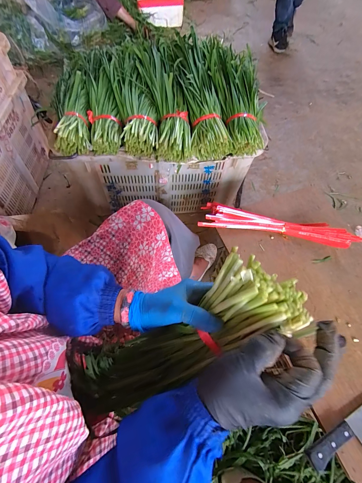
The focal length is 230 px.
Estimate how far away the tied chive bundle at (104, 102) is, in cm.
69.9
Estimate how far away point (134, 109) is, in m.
0.652
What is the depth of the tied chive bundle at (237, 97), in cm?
70.5
